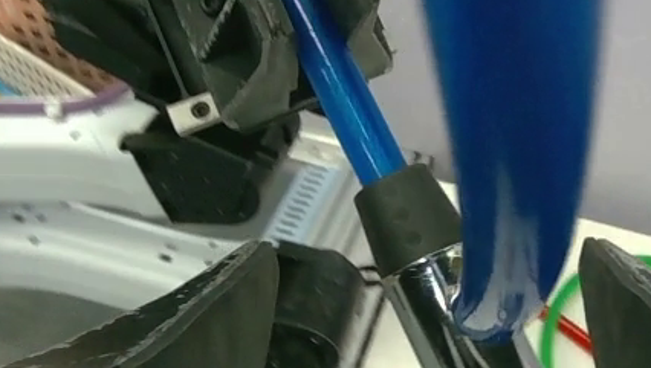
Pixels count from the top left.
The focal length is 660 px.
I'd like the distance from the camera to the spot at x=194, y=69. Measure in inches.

about 9.3 in

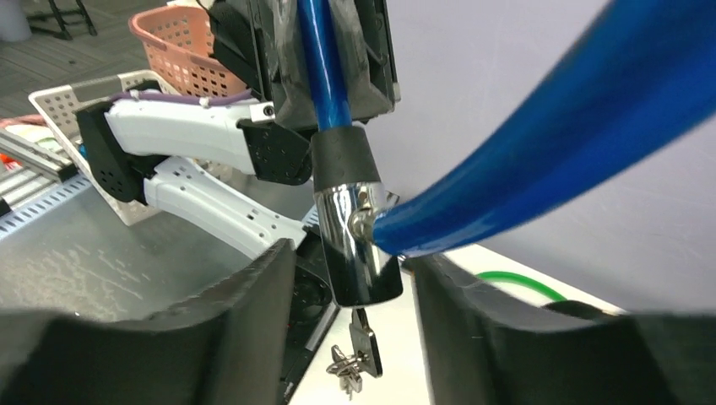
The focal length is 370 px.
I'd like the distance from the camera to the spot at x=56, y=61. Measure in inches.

about 90.6 in

